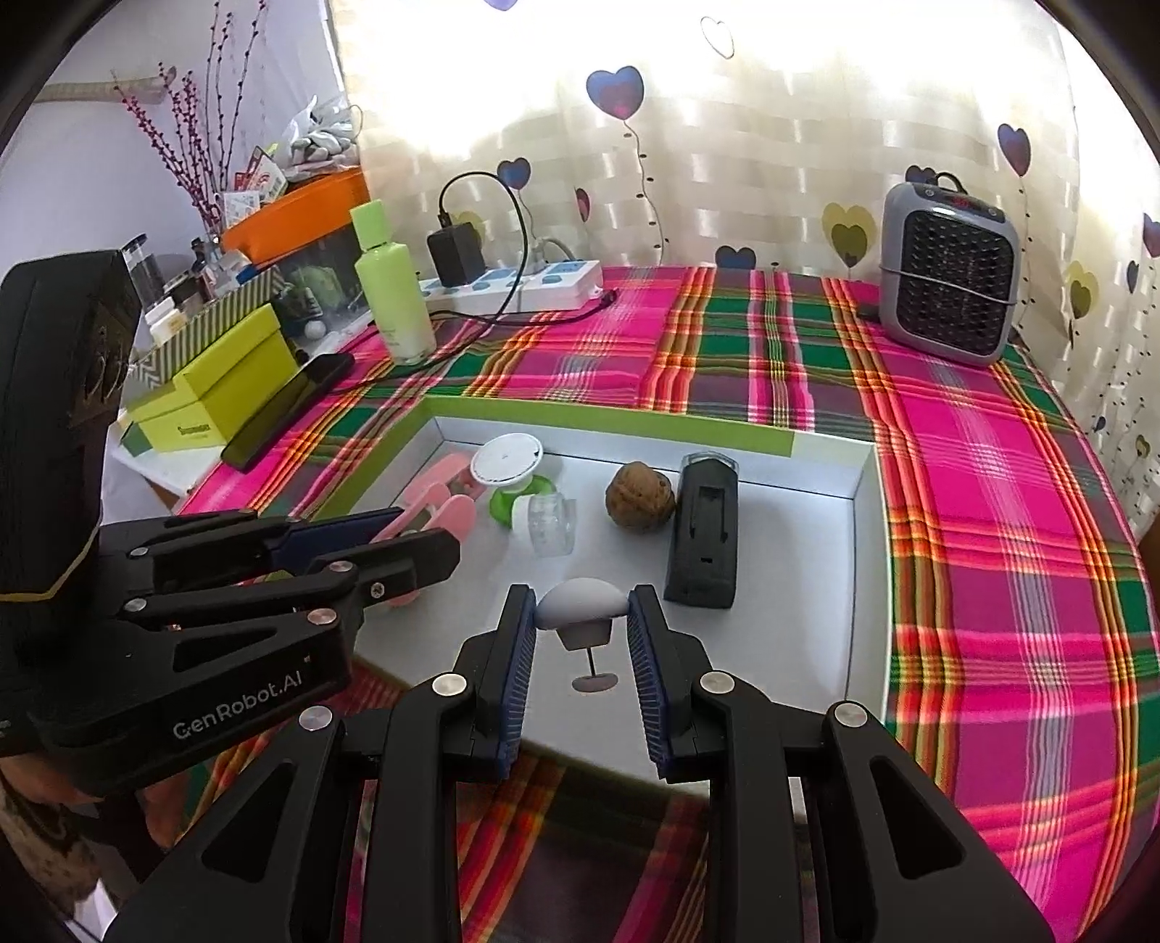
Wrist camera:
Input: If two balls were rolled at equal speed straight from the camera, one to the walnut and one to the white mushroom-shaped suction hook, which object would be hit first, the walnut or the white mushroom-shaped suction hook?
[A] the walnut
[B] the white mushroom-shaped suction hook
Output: [B]
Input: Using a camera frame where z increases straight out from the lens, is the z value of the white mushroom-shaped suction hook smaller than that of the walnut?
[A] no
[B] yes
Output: [B]
